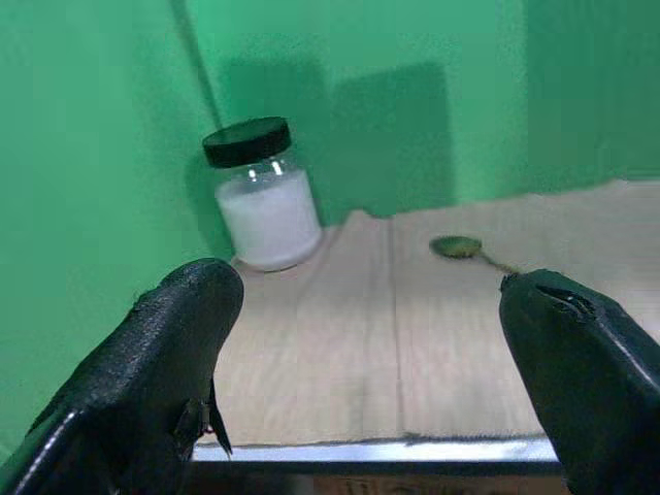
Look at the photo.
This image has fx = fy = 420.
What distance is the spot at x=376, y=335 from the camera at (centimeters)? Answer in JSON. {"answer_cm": 35.5}
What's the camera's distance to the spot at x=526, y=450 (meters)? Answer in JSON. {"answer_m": 0.240}
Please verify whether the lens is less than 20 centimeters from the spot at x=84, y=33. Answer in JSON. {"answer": false}
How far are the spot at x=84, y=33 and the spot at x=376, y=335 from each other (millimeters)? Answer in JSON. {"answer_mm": 351}
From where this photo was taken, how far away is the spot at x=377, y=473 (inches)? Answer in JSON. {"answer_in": 10.0}
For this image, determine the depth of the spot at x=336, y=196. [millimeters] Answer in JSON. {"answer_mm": 536}
